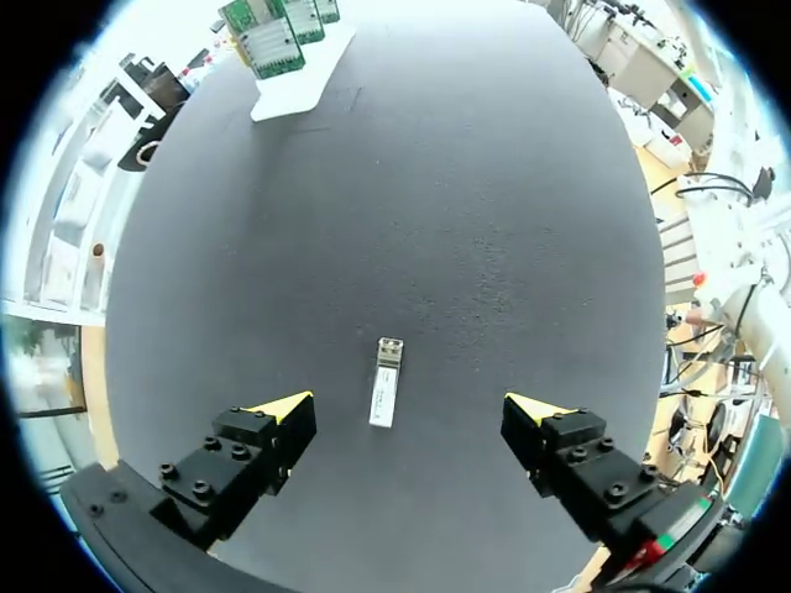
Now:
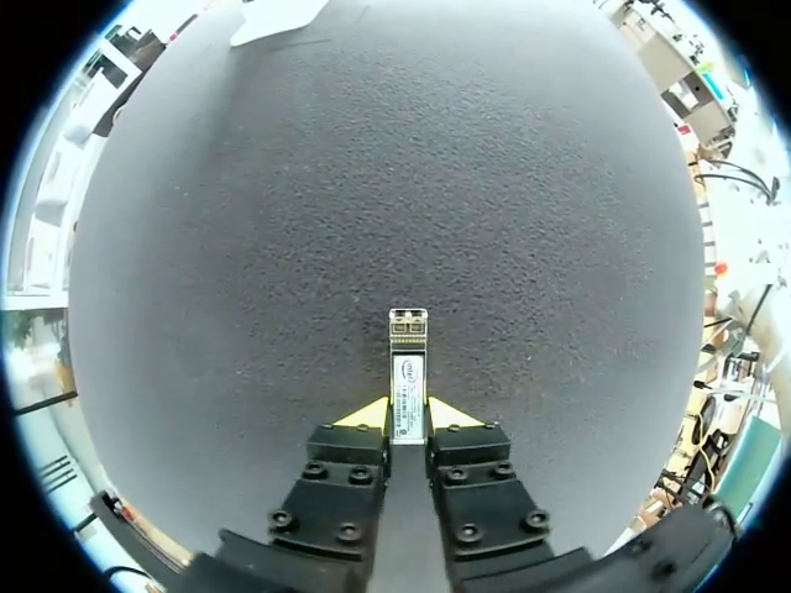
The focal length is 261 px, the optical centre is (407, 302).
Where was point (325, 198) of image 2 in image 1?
[333, 261]
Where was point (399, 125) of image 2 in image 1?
[383, 203]
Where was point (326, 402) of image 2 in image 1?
[335, 402]
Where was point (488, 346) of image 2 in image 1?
[448, 363]
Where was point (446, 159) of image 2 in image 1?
[416, 230]
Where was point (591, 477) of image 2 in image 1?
hidden
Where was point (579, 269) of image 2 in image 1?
[521, 303]
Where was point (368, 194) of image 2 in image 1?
[362, 259]
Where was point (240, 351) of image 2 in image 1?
[273, 367]
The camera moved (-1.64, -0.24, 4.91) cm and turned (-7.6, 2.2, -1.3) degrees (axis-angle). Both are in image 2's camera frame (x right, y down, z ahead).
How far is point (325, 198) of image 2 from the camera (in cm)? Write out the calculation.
In image 1: (333, 261)
Lens distortion: too large to triangulate
Depth by eye ≈ 10.2 cm
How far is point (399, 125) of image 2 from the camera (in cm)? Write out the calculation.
In image 1: (383, 203)
Lens distortion: too large to triangulate
Depth by eye ≈ 10.3 cm
